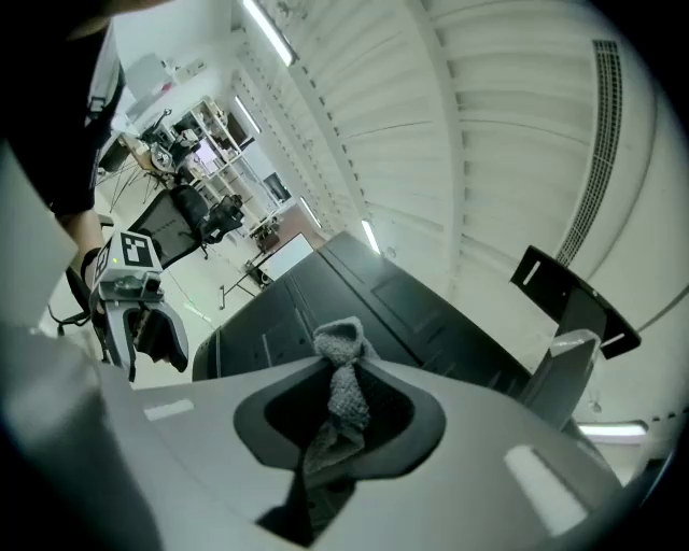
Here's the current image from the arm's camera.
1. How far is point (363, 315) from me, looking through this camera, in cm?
About 32.5 cm from the camera.
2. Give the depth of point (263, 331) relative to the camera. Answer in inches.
Estimated at 15.8 in.
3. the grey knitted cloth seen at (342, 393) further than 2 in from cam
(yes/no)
yes
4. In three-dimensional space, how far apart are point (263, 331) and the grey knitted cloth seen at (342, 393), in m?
Close to 0.395 m.
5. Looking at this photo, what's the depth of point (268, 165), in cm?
Point (268, 165) sits about 394.8 cm away.
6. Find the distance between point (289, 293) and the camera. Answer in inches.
Roughly 17.9 in.
